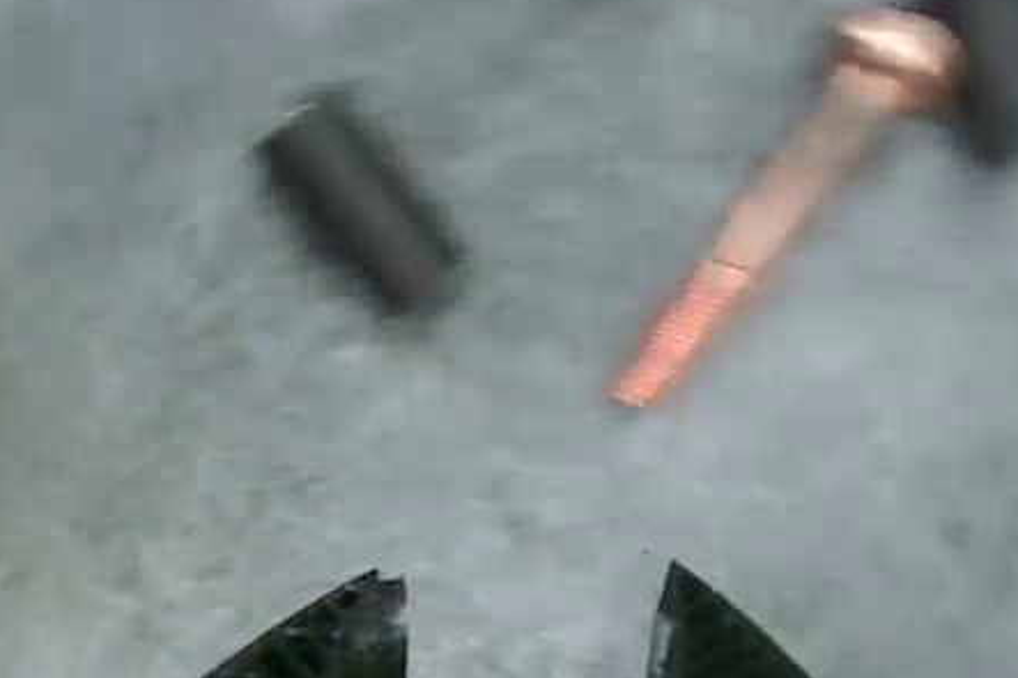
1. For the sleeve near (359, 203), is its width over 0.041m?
no
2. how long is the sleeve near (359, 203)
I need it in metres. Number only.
0.039
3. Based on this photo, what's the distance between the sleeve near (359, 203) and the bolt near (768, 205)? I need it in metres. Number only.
0.068
